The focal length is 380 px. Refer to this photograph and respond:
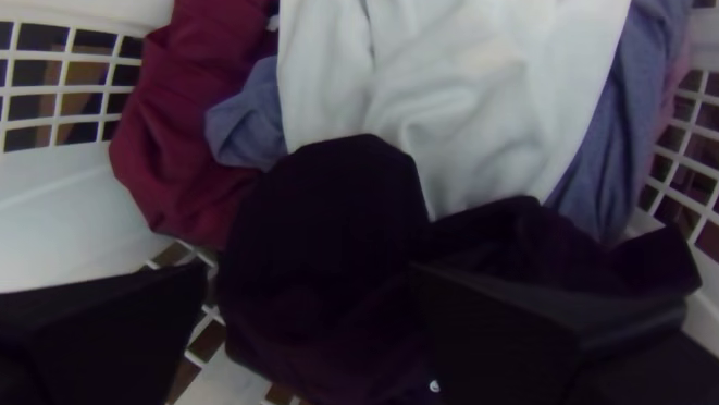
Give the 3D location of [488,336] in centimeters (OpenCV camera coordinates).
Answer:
(2.8, 2.9, 7.4)

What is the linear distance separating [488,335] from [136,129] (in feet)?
0.740

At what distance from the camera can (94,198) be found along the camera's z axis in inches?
8.50

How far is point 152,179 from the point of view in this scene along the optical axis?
205mm

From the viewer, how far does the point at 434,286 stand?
98 millimetres

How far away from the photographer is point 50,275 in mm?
172

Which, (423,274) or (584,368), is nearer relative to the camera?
(584,368)

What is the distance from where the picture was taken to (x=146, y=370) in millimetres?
70

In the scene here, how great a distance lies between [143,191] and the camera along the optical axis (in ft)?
0.695

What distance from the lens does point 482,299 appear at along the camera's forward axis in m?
0.076

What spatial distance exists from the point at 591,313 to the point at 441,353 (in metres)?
0.049

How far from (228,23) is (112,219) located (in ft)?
0.518

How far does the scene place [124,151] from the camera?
209 mm

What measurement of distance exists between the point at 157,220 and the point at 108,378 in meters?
0.186

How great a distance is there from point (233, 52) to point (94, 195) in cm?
14.3

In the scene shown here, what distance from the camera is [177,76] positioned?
7.81 inches

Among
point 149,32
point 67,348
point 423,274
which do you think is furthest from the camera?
point 149,32

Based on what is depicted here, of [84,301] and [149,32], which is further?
[149,32]

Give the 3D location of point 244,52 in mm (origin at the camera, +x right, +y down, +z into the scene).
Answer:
(-66, -88, 201)

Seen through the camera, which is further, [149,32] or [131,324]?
[149,32]

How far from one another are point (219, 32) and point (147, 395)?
19.5 centimetres

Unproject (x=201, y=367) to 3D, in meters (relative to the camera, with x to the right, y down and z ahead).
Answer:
(-0.093, 0.104, 0.201)

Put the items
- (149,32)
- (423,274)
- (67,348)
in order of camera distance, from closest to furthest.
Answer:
(67,348) → (423,274) → (149,32)
